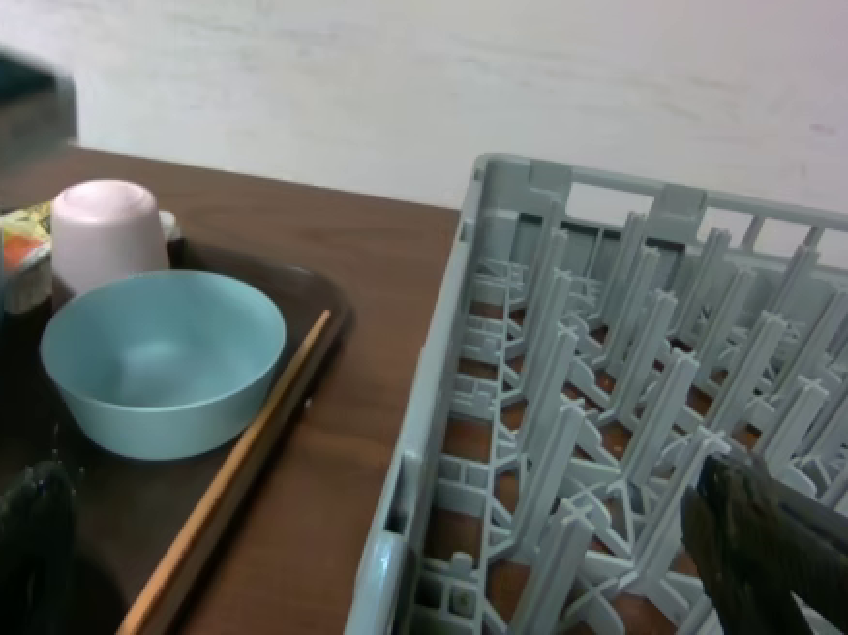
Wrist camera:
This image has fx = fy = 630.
Is the small bowl at pixel (163,345)'s pixel x-coordinate greater than half the image width?
no
With the camera turning rightward, would whatever is at the centre of the current view leave the shot later or earlier than the chopstick at pixel (167,575)?
later
